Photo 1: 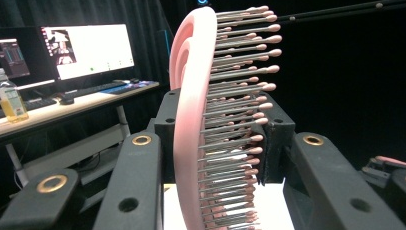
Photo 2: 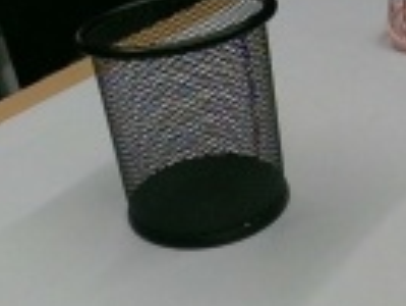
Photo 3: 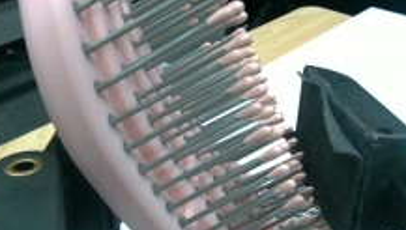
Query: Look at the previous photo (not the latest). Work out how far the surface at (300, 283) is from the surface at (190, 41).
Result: 0.11 m
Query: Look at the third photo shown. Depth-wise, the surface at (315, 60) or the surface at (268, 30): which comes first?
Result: the surface at (315, 60)
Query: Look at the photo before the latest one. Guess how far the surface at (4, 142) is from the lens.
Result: 0.47 m
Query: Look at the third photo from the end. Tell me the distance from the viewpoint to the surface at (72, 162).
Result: 1.63 m
